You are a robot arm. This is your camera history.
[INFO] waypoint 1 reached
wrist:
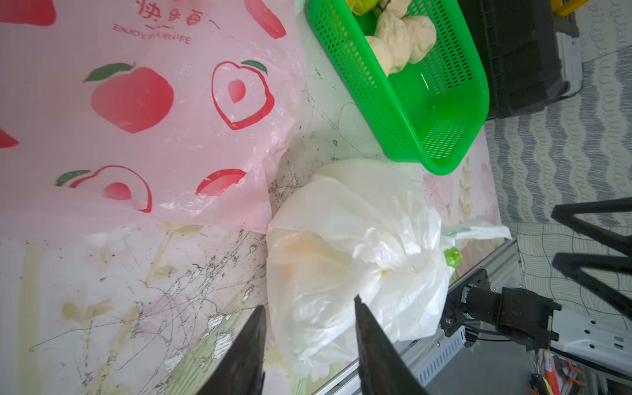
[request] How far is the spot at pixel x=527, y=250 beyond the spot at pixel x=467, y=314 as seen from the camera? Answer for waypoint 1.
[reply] 176 mm
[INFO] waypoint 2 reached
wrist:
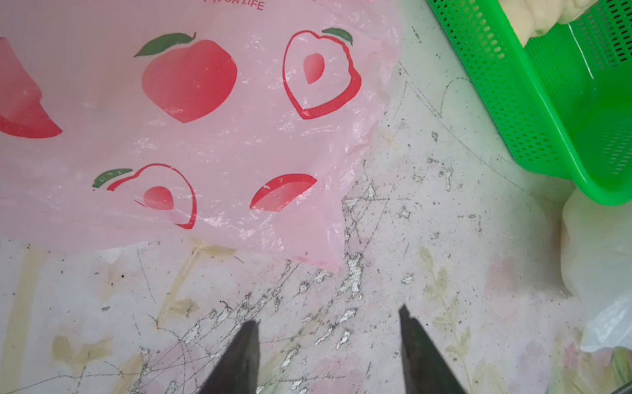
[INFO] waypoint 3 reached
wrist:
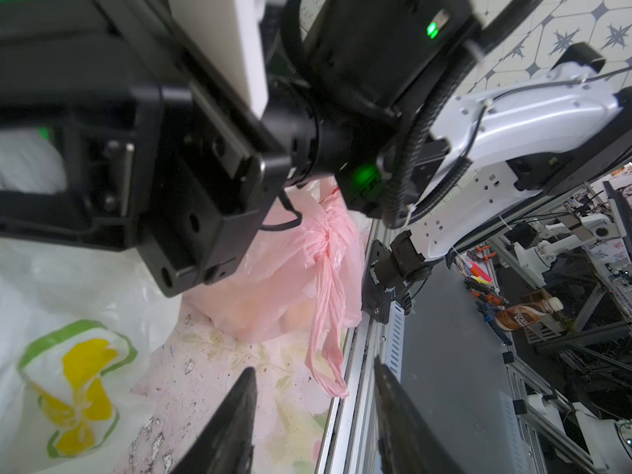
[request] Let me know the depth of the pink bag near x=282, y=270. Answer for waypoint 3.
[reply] 278 mm
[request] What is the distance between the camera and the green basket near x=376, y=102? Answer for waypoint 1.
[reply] 347 mm
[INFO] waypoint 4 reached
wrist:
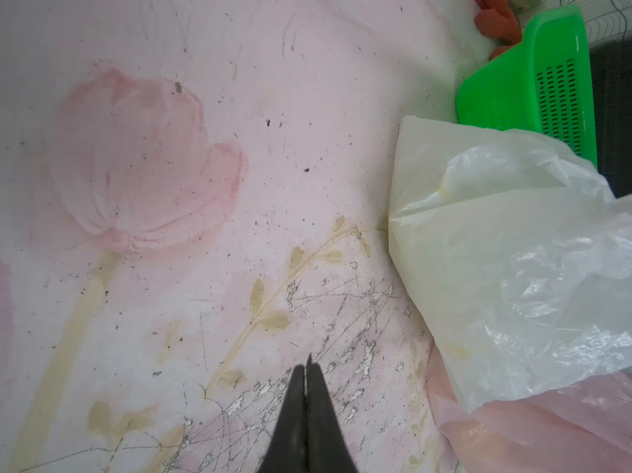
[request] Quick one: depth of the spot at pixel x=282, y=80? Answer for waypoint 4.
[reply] 219 mm
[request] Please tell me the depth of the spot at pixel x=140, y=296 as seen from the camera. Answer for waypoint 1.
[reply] 239 mm
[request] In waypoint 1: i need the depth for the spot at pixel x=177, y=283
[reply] 256 mm
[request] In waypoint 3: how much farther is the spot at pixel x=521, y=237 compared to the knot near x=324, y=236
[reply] 993 mm
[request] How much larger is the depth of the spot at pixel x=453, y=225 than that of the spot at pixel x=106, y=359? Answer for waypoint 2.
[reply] 106 mm
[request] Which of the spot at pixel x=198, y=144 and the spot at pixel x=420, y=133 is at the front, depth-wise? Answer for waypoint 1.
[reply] The spot at pixel x=198, y=144
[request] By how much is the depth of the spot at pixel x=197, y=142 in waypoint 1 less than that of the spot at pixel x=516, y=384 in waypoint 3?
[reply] 545 mm
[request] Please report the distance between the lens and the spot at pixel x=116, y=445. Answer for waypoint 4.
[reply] 163 mm
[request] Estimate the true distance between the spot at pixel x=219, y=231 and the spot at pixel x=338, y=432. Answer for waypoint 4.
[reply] 156 mm
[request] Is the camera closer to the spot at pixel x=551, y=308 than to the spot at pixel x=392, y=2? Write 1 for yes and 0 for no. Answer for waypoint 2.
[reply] 0
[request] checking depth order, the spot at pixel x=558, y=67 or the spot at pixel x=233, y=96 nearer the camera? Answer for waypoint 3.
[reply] The spot at pixel x=233, y=96
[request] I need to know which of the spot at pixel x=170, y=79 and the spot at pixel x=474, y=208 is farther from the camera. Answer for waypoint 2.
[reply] The spot at pixel x=474, y=208
